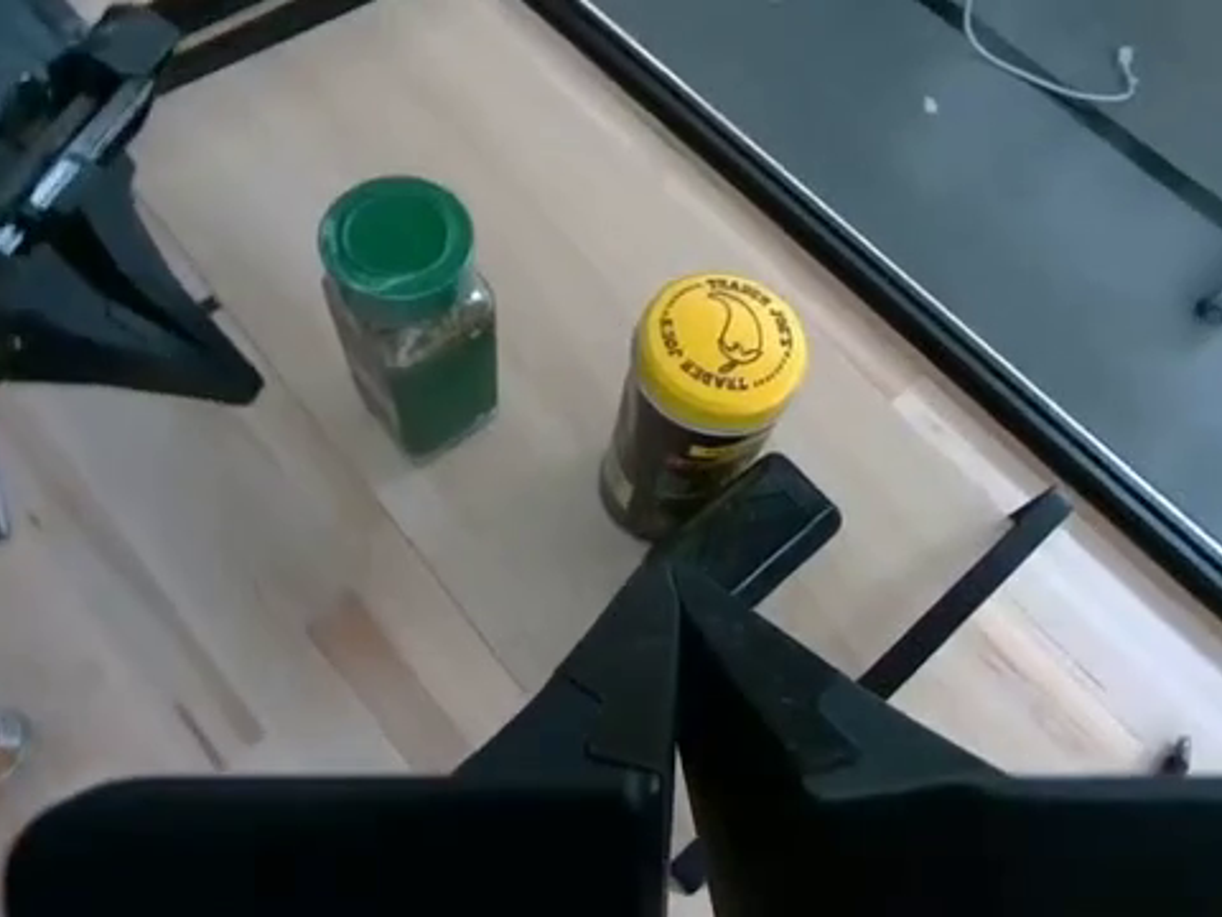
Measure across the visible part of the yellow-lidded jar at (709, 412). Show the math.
Physical size ≈ 4.4 cm
Edges: (622, 390), (773, 428)
Apparent size = √((773 - 622)² + (428 - 390)²) = 156 px
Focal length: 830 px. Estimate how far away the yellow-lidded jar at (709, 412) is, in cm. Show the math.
Distance = focal length · physical size / apparent size = 830 · 4.4 / 156 = 23.4 cm
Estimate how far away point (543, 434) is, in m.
0.33
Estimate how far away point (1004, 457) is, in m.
0.52
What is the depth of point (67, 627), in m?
0.42
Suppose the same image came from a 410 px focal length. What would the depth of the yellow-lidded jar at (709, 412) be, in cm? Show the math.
Distance = focal length · physical size / apparent size = 410 · 4.4 / 156 = 11.6 cm
